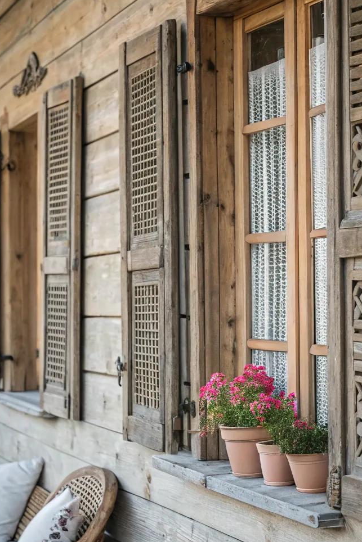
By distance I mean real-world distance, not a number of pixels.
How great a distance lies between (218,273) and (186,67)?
2.14ft

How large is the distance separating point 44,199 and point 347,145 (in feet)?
7.64

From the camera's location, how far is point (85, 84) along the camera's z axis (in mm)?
3715

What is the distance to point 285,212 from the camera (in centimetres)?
250

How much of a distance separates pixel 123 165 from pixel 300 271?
0.99 m

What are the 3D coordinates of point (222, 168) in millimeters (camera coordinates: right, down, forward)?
(127, -316, 2699)

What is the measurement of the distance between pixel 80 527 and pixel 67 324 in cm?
95

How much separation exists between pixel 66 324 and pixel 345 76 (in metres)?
2.12

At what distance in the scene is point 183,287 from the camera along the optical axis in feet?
9.24

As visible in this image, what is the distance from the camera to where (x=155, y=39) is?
9.51 feet

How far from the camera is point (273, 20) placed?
2.55m

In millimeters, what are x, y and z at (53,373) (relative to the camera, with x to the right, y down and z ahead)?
(-572, 459, 3923)

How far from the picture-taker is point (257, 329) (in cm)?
263

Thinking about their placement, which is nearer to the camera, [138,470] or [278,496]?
[278,496]

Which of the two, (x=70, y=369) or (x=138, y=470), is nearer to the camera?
(x=138, y=470)

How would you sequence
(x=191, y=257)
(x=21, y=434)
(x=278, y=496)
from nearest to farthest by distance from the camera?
(x=278, y=496) < (x=191, y=257) < (x=21, y=434)

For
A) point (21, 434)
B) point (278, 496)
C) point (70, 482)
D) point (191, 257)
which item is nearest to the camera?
point (278, 496)

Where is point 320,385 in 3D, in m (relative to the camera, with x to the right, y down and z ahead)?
(0.37, 0.31, 2.34)

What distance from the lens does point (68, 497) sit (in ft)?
10.6

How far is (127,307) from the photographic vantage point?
3.13 meters

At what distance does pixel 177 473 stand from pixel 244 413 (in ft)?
1.10

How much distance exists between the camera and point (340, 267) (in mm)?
1974
